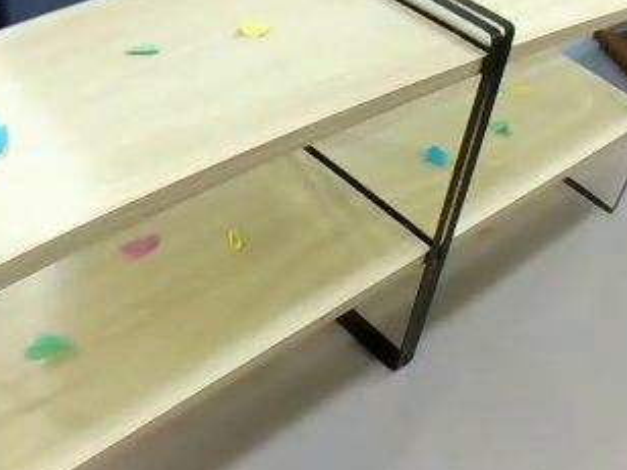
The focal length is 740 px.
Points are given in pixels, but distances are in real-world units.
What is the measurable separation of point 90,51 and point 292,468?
0.38 meters

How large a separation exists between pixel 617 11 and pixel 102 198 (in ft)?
1.51

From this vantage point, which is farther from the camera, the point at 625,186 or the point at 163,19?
the point at 625,186

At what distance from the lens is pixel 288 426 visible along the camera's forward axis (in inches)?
25.11

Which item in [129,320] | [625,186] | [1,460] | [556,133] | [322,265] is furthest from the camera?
[625,186]

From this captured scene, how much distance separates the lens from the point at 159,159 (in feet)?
1.15

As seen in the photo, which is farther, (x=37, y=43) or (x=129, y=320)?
(x=129, y=320)

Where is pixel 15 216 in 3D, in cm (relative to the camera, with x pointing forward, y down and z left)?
(31.3, -1.1, 13.3)

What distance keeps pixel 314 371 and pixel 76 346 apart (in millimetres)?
264

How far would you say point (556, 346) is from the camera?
0.74m

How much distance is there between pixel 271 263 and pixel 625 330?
1.439ft

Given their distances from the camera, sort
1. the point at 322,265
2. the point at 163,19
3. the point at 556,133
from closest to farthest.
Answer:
the point at 163,19, the point at 322,265, the point at 556,133

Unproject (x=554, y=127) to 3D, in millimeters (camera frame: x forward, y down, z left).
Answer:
(752, -118, -254)

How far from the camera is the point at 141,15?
1.492ft

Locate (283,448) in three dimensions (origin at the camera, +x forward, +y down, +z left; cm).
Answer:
(61.9, 18.4, 2.5)

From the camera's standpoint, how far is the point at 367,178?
0.65 metres

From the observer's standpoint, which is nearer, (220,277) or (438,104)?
(220,277)

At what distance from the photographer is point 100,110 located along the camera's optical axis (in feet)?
1.23

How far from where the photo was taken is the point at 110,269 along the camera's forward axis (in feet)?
1.77

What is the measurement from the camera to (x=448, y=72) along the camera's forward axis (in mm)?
445

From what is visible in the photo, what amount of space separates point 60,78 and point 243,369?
227 mm

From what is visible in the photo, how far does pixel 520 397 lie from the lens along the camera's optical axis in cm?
68.6

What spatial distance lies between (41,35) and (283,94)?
0.16 m
